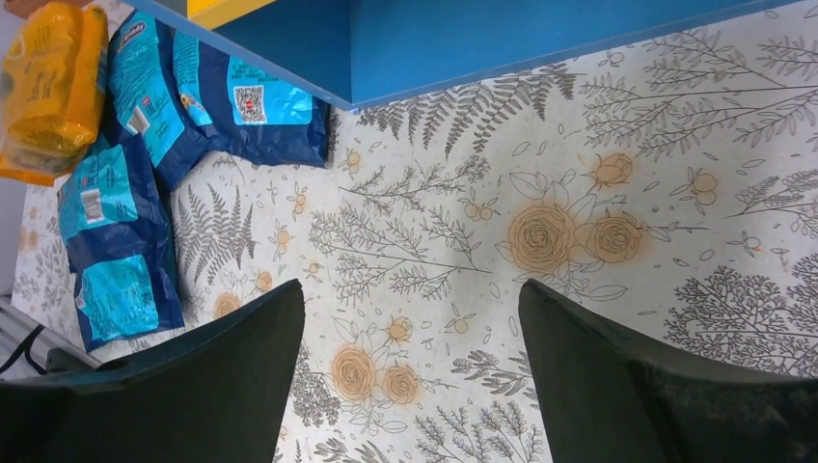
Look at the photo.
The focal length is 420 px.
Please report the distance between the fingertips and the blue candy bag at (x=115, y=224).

38.3 cm

